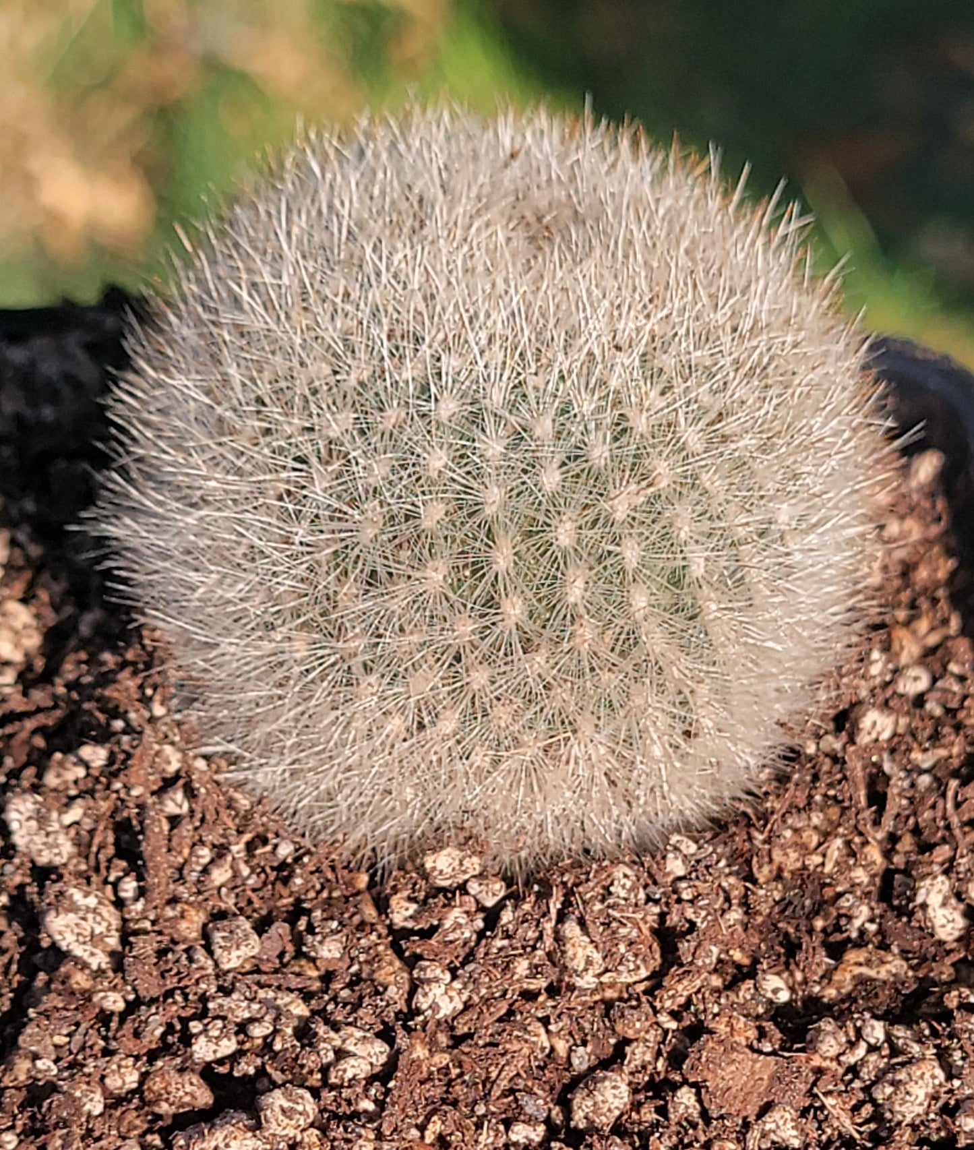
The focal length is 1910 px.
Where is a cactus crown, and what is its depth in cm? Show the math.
Pixel: (496, 489)
Endpoints: (122, 397), (864, 575)
Size in the image = √((864 − 122)² + (575 − 397)²) = 763 px
Physical size ≈ 5.6 cm
Depth = focal length × physical size / size in the image = 1910 × 5.6 / 763 = 14.0 cm
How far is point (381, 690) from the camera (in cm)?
13.9
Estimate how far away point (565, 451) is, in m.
0.135
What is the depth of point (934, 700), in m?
0.168
